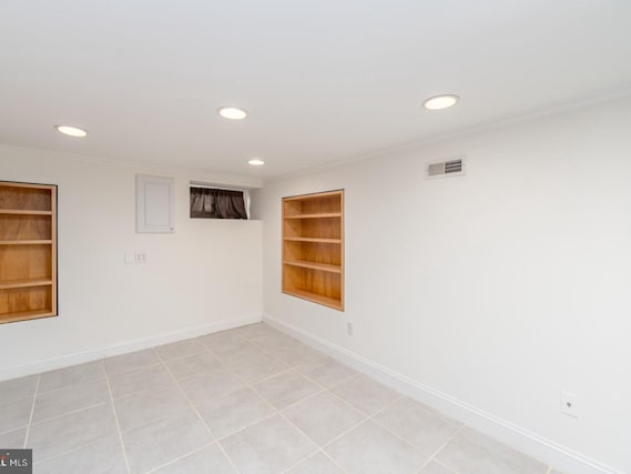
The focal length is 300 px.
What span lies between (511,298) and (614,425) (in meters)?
0.82

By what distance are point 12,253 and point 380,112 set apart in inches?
147

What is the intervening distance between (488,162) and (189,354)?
354cm

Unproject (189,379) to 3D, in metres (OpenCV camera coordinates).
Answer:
(-1.23, 1.38, 2.90)

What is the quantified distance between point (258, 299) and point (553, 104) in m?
4.05

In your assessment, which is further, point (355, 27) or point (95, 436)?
point (95, 436)

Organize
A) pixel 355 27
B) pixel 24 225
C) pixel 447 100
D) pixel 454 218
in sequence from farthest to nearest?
pixel 24 225 > pixel 454 218 > pixel 447 100 > pixel 355 27

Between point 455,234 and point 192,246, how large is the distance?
10.4 ft

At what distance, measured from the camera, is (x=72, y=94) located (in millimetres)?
1684

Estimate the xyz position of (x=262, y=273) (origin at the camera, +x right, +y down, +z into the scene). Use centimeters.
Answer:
(-83, 57, 467)

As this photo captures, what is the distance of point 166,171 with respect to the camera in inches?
145

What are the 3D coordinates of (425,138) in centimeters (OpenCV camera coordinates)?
(90, -81, 248)

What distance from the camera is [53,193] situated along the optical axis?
2.99 m

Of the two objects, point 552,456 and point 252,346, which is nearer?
point 552,456

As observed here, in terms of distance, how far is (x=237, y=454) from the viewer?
76.8 inches

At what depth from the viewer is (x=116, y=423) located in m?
2.22

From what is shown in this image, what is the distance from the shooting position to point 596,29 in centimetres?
117

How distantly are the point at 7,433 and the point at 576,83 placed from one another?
4.16 meters

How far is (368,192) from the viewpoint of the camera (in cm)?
308

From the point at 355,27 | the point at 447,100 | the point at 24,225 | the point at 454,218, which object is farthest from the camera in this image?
the point at 24,225

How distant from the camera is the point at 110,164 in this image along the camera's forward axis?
3306 millimetres

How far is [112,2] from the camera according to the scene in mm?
1004

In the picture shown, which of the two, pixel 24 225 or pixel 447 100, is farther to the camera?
pixel 24 225
